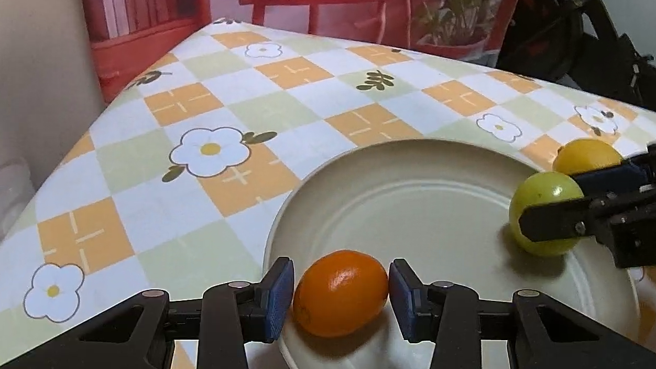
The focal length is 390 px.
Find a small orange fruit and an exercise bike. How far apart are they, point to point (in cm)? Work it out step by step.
Small orange fruit: at (341, 293), depth ≈ 14.3 cm
Exercise bike: at (608, 20), depth ≈ 97.8 cm
Offset across the image ≈ 103.5 cm
Depth offset = 97.8 - 14.3 = 83.5 cm
Distance = sqrt(offset across the image^2 + depth offset^2) = sqrt(103.5^2 + 83.5^2) = 133.0 cm
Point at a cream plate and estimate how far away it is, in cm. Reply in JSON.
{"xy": [398, 198], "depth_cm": 22.8}
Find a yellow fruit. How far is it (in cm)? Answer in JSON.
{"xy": [587, 156], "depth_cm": 21.8}
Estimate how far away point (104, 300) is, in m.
0.166
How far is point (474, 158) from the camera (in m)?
0.245
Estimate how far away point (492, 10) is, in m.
1.103
